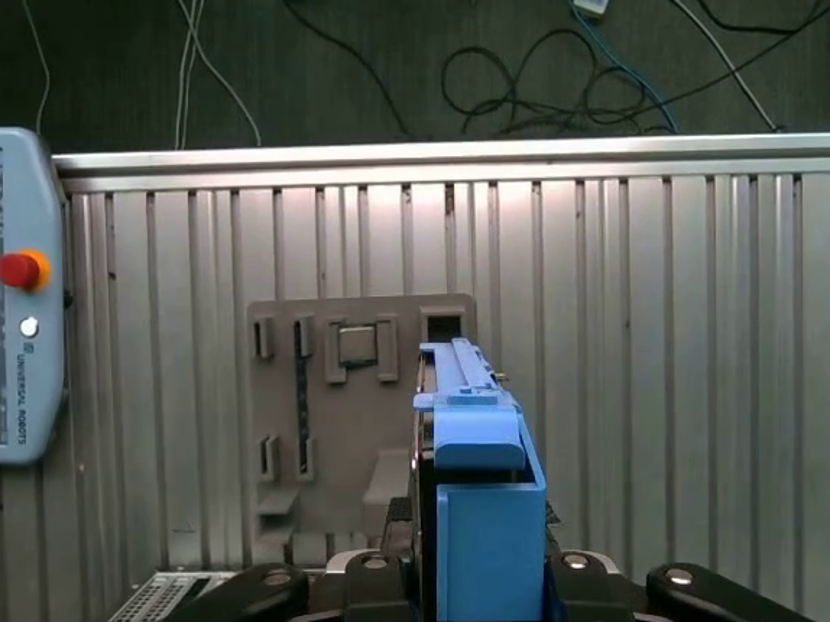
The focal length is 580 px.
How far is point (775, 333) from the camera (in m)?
0.526
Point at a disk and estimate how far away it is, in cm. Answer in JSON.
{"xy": [473, 507], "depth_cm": 10.6}
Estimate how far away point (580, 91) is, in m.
1.357
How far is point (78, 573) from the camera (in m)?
0.544
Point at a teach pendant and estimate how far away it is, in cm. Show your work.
Position in the image: (6, 297)
Opposite edges: (17, 128), (17, 463)
Size in pixels = 463 − 128 = 335 px
Actual size ≈ 29.5 cm
Depth = focal length × actual size / size in pixels = 580 × 29.5 / 335 = 51.1 cm
